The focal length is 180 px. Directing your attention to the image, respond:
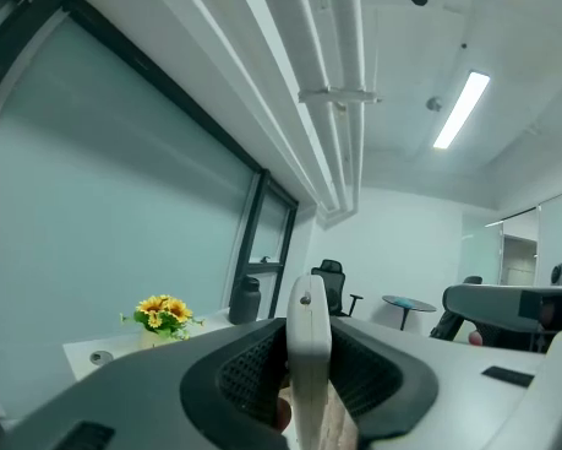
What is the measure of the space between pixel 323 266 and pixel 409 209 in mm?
1822

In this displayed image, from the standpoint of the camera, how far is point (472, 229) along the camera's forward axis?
2.23 m

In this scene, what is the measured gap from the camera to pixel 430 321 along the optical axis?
2.24 meters

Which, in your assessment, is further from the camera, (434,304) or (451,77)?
(434,304)

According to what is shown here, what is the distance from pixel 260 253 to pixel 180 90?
5.046 ft

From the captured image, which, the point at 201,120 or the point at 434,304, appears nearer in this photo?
the point at 201,120

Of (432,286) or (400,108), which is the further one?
(432,286)

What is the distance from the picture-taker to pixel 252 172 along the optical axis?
160.4 cm

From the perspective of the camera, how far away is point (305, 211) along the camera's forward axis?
7.857ft

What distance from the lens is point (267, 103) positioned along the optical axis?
1036mm

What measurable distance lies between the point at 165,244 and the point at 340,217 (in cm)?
274.5

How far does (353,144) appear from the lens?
1.27 metres

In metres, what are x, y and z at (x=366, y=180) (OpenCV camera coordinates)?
(1.545, -0.812, 3.097)

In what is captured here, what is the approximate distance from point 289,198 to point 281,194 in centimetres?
23.3

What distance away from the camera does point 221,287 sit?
57.16 inches

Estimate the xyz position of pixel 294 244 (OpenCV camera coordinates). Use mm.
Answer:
(169, 251, 2350)

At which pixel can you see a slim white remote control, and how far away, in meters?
[309,350], 0.078 meters

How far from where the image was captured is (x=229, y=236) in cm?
147.5
